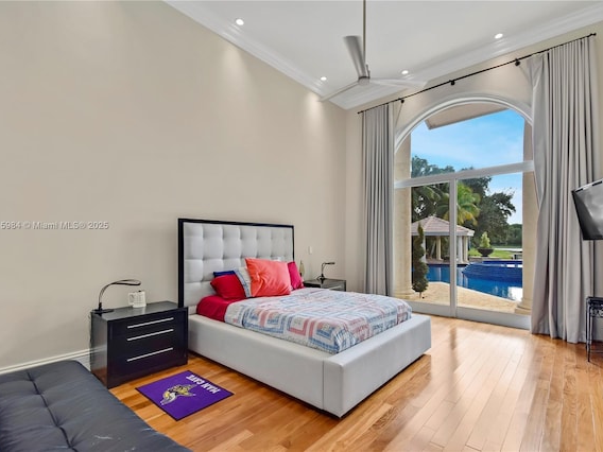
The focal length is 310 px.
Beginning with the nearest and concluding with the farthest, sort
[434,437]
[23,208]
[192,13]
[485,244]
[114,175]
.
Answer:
[434,437] < [23,208] < [114,175] < [192,13] < [485,244]

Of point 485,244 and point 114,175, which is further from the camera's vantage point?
point 485,244

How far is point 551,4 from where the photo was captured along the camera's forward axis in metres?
3.48

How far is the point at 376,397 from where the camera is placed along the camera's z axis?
2.35 meters

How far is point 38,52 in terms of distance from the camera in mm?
2676

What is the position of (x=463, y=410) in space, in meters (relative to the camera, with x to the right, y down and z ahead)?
(1.13, 1.29, 2.15)

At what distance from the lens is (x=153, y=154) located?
335cm

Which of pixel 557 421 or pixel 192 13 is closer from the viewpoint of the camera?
pixel 557 421

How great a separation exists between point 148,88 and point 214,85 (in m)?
0.85

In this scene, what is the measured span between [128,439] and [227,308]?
1.85m

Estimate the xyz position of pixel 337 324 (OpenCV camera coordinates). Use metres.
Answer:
(0.27, 0.74, 2.35)

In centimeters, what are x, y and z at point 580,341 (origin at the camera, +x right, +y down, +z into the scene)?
(320, 132, 348)

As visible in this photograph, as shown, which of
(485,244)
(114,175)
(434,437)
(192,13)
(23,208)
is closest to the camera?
(434,437)

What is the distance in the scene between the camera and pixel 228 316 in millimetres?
3078

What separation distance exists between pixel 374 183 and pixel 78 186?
4.20m

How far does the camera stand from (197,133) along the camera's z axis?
12.2ft

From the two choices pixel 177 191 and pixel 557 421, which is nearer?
pixel 557 421

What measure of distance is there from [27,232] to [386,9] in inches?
166

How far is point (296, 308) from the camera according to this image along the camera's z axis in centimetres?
292

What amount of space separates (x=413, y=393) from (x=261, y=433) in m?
1.20

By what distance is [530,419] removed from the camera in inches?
79.6

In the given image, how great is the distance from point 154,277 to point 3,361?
4.07ft

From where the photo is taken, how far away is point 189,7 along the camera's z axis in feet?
11.8
